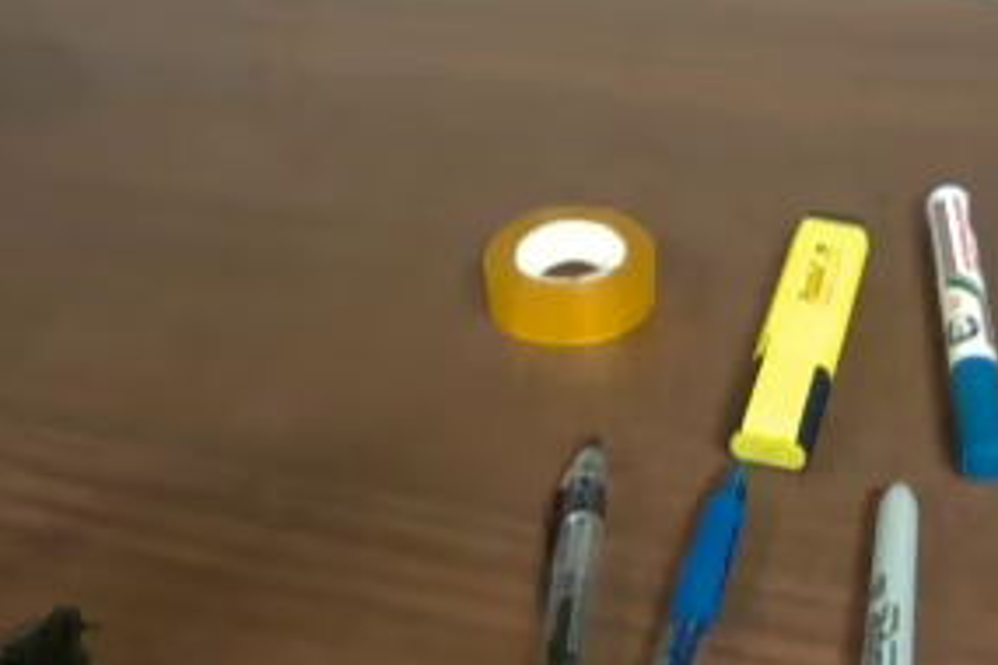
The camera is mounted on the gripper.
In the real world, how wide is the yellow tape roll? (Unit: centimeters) 5.3 centimeters
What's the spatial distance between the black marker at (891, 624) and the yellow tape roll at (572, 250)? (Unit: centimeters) 16.6 centimeters
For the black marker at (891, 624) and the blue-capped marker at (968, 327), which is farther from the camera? the blue-capped marker
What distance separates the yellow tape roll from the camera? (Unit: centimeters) 38.3 centimeters
